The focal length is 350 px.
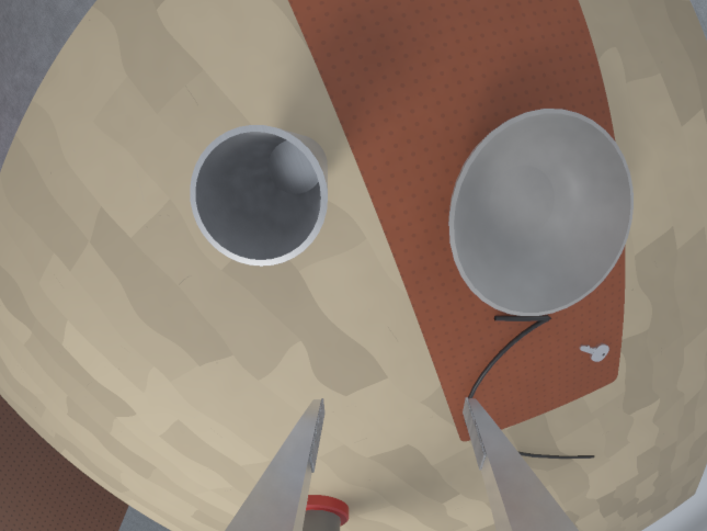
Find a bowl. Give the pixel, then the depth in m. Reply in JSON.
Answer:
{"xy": [540, 212], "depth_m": 0.250}

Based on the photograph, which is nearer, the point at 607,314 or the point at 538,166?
the point at 538,166

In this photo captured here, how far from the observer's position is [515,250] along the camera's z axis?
0.857 feet

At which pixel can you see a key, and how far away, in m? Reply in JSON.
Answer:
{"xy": [595, 351], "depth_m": 0.308}

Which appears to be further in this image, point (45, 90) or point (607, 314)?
point (607, 314)

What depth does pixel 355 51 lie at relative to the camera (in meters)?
0.211

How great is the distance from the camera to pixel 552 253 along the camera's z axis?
9.95 inches

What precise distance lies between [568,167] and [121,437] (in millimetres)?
635

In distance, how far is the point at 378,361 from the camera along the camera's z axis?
0.317 metres

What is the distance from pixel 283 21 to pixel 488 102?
158 mm

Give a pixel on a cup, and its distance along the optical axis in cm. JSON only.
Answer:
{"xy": [260, 193], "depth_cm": 22.2}

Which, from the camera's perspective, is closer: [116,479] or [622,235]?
[622,235]

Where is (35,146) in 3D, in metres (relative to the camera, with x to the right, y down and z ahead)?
(-0.316, -0.120, 0.231)

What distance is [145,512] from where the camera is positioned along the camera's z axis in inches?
20.49

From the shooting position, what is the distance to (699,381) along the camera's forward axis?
348mm

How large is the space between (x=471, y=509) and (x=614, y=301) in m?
0.409

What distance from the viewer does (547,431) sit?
14.47 inches

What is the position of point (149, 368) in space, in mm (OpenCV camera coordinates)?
(-229, 112, 333)

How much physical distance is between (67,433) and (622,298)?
2.743ft

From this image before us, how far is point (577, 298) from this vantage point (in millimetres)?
225
